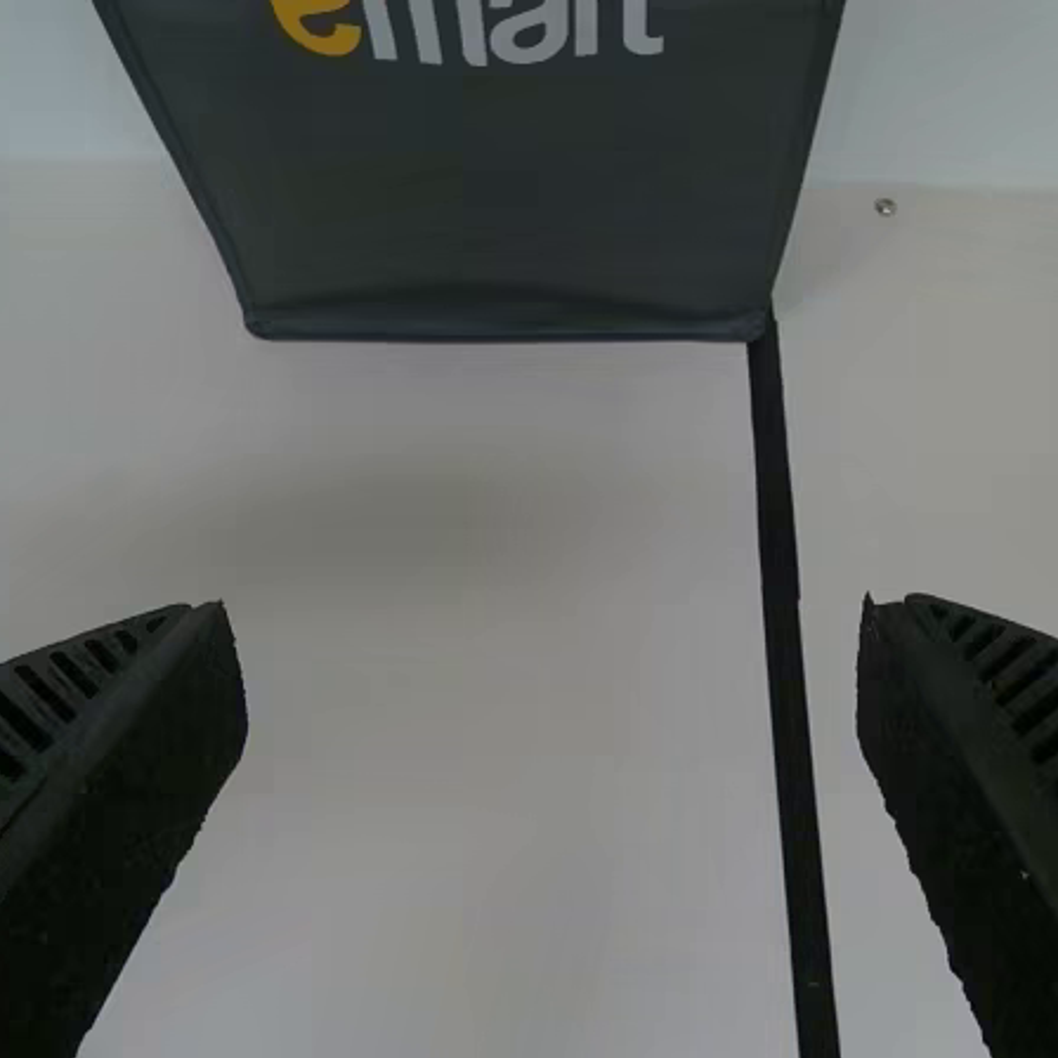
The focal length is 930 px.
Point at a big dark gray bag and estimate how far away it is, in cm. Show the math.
Location: (485, 199)
Opposite edges: (180, 171), (804, 171)
Size in the image = 804 - 180 = 624 px
Actual size ≈ 28.8 cm
Depth = focal length · actual size / size in the image = 930 · 28.8 / 624 = 42.9 cm
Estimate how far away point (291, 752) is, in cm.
42.7
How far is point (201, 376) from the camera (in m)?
0.512
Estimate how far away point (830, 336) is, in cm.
54.5
